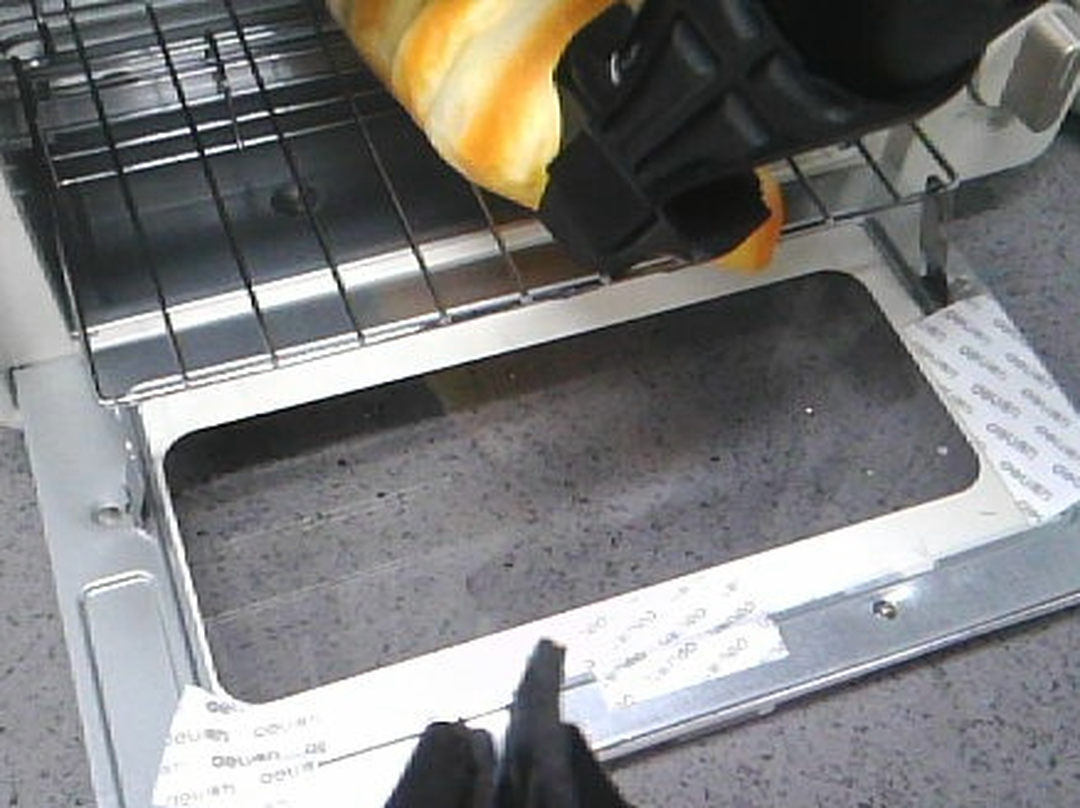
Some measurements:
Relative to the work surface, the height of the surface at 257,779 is 3.7 centimetres.
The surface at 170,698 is 3.7 centimetres above the work surface.
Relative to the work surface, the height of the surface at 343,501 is 0.0 centimetres.
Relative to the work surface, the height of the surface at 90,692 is 3.7 centimetres.
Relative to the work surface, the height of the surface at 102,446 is 4.0 centimetres.
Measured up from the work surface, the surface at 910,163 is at 4.6 centimetres.
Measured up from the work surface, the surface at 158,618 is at 3.7 centimetres.
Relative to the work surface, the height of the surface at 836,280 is 3.0 centimetres.
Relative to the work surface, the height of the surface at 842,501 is 0.0 centimetres.
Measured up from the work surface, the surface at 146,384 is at 4.3 centimetres.
